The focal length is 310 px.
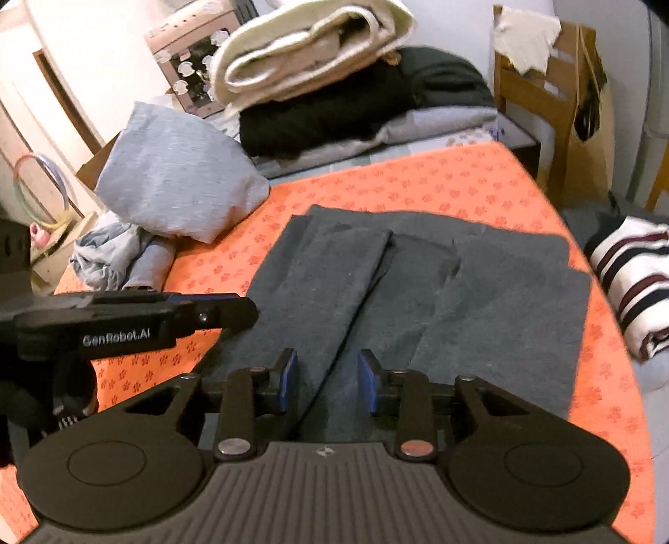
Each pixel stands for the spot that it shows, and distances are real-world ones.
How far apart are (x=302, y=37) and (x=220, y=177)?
0.17m

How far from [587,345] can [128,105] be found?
4.558 feet

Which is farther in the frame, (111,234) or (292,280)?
(111,234)

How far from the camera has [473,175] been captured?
0.889 ft

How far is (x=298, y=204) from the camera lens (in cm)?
32.6

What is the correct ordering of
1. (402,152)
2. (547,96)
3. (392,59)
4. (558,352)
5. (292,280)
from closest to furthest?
(558,352)
(292,280)
(392,59)
(402,152)
(547,96)

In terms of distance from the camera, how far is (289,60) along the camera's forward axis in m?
0.26

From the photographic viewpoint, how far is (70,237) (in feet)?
6.91

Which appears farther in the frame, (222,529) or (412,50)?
(412,50)

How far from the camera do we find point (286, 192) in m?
0.35

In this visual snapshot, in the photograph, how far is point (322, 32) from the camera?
0.24m

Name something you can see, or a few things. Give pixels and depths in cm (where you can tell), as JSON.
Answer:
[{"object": "dark grey garment", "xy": [422, 288], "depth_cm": 19.9}, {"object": "striped garment", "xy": [635, 272]}, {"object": "orange flowered table cover", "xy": [418, 179], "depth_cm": 29.2}]

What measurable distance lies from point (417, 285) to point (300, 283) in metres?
0.08

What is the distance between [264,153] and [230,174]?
0.06m

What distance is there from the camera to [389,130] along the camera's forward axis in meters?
0.33

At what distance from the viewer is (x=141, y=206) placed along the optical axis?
0.28 meters

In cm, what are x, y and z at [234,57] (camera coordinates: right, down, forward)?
(-9.7, -23.5, 25.7)

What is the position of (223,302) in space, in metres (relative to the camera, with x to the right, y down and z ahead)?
(-0.062, 0.013, 0.181)
